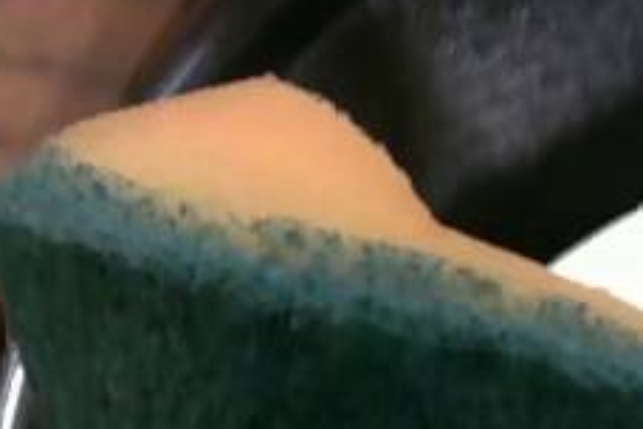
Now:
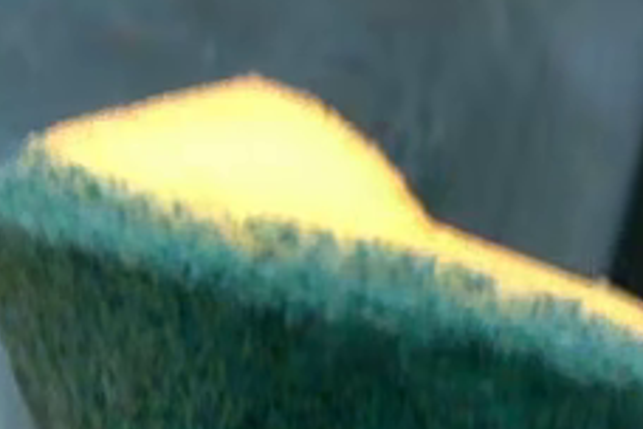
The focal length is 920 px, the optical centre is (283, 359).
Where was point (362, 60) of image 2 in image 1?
out of view
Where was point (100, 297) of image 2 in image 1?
on the gripper
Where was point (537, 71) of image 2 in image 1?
out of view
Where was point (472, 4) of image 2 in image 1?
out of view
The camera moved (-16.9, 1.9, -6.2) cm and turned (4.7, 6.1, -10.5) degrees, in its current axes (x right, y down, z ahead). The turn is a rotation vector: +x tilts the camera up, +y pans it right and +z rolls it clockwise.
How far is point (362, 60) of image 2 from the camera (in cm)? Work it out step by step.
Same point in image 1: out of view, so can't triangulate
Estimated depth ~ 22.1 cm
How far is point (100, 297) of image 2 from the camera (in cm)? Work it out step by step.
Same point in image 1: it moves with the camera, so can't triangulate
Estimated depth ~ 6.1 cm
